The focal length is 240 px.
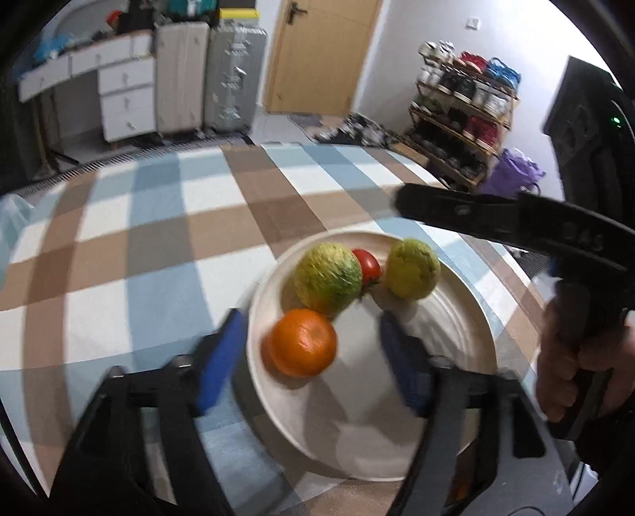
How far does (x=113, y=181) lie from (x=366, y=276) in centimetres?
32.4

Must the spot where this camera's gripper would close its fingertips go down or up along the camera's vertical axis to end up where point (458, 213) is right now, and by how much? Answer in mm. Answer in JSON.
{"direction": "up", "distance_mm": 52}

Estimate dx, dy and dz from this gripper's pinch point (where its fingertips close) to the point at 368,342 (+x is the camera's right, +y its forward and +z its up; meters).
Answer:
(0.043, 0.036, -0.034)

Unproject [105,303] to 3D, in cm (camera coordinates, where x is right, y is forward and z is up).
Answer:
(-16.0, 13.7, -4.3)

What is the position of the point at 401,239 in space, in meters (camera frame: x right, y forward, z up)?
(0.083, 0.214, 0.009)

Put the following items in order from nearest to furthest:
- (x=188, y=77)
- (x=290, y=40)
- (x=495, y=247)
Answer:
(x=495, y=247) → (x=188, y=77) → (x=290, y=40)

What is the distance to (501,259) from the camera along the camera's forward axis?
29.5 cm

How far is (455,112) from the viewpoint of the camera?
1.213m

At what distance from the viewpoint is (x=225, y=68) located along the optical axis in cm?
107.0

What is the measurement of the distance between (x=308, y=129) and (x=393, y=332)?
6.426 feet

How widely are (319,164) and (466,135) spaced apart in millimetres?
1345

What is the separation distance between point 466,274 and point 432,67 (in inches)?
64.67

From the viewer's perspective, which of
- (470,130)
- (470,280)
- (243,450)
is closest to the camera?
(243,450)

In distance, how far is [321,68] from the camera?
1785mm

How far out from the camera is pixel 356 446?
0.360 feet

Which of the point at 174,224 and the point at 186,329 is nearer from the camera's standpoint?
the point at 186,329

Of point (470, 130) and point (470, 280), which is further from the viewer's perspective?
point (470, 130)

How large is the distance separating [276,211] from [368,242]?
0.333 ft

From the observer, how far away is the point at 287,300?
0.169 metres

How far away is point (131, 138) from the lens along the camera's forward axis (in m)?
1.118

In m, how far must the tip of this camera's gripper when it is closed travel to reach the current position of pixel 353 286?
0.038

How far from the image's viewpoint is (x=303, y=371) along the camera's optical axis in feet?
0.387

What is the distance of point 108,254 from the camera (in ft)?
0.544

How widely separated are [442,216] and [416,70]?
221.5 centimetres

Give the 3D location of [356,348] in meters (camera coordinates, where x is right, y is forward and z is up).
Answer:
(0.033, 0.161, -0.071)

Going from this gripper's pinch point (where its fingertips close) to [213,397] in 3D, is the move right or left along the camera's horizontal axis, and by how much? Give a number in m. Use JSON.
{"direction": "left", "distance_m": 0.035}

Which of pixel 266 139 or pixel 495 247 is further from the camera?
pixel 266 139
